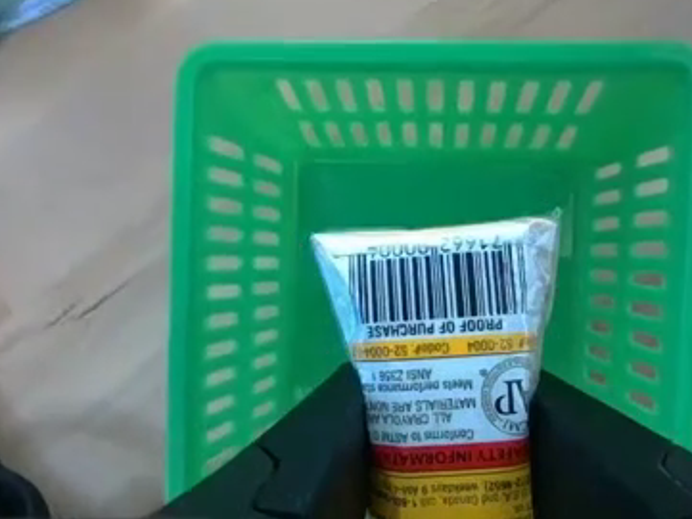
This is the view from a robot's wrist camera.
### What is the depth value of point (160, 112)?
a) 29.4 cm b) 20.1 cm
b

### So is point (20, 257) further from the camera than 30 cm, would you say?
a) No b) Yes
a

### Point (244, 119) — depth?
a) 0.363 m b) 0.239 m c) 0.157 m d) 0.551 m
c

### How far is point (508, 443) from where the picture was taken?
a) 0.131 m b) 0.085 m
b

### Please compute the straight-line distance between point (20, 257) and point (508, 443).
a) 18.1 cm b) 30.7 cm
a

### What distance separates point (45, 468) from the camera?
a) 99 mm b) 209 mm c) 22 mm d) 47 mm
b

